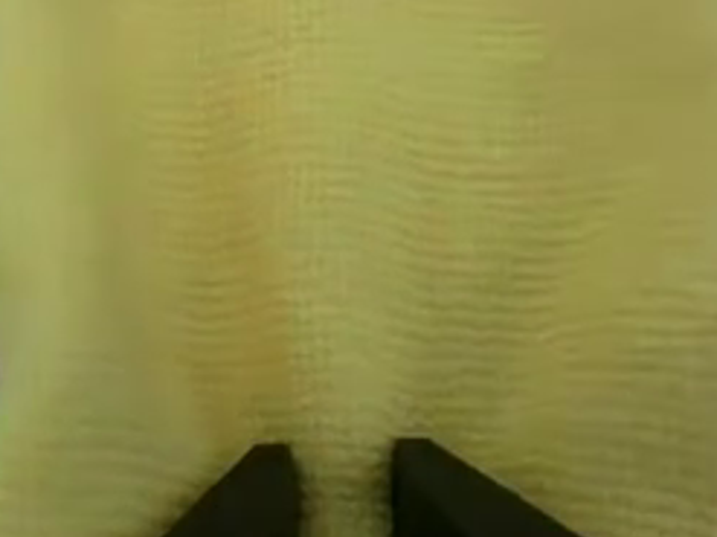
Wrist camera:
Measure how far point (245, 155) and point (378, 358) are from each other. Answer in centimeters. Answer: Approx. 3.0 centimeters
Please tell me the depth of point (677, 108) as seen from the camera. Answer in centimeters. Answer: Approx. 12.1 centimeters
Give me the range from the camera to point (500, 213). Answer in centimeters. Answer: Approx. 11.7 centimeters
how far is it point (364, 201) to point (433, 76)
Answer in centimeters. Answer: Approx. 2.0 centimeters
From the camera's point of view, is point (245, 155) more than 30 centimeters away? True or false? Answer: False
Checking: how far is point (433, 76) from my camera right now (centimeters)? Answer: Approx. 12.3 centimeters
